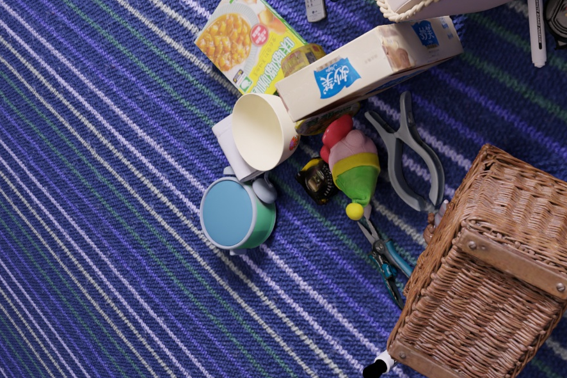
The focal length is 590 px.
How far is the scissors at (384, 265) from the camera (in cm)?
86.5
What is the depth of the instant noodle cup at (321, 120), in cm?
85.2
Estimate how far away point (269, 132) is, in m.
0.863
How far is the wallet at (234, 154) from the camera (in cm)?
96.4
